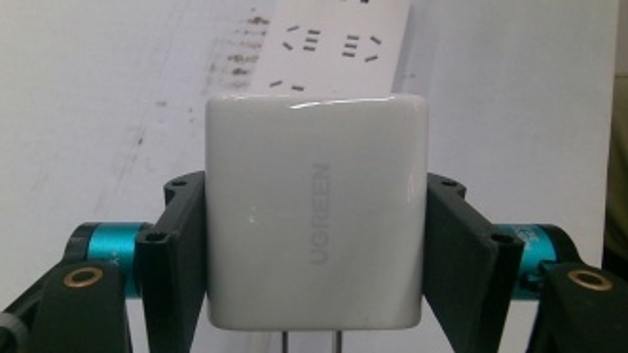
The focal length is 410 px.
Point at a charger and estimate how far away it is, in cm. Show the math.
Pixel: (315, 160)
Endpoints: (315, 97), (315, 329)
Size in the image = 329 - 97 = 232 px
True size: about 5.3 cm
Distance = focal length * true size / size in the image = 410 * 5.3 / 232 = 9.4 cm
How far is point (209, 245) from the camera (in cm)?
9.7
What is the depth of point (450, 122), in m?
0.26
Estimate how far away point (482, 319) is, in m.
0.08
